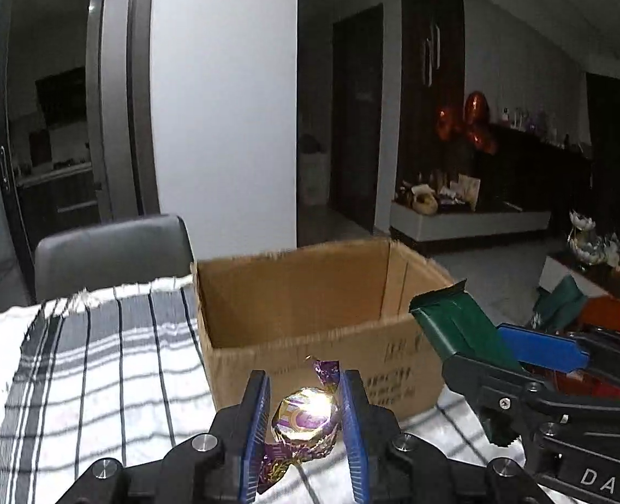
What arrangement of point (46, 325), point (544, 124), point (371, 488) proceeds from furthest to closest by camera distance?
point (544, 124) > point (46, 325) > point (371, 488)

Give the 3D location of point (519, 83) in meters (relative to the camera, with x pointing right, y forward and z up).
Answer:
(2.099, 2.605, 1.786)

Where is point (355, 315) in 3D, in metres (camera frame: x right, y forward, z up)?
(0.058, 0.421, -0.080)

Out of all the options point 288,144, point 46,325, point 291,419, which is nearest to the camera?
point 291,419

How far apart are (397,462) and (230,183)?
1379mm

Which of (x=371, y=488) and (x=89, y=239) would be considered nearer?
(x=371, y=488)

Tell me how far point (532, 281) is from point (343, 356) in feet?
8.731

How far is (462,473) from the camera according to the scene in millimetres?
62

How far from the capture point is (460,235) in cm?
248.0

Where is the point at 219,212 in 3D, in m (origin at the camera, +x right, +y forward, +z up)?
(-0.383, 1.386, 0.174)

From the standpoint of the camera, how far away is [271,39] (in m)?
1.175

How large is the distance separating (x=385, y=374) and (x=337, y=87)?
3.479 meters

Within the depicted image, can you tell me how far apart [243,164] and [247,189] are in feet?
0.365

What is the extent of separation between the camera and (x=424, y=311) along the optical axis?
0.515 ft

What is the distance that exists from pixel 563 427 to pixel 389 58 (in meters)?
2.825

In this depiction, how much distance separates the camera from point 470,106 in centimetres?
243.4

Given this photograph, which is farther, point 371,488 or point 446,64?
point 446,64

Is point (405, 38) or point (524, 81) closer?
point (405, 38)

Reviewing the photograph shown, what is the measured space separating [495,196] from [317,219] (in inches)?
68.48

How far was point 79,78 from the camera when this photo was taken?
7.979ft

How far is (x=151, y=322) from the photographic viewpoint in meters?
0.482

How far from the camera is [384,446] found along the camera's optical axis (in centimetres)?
7.3

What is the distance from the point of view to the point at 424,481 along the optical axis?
0.189ft
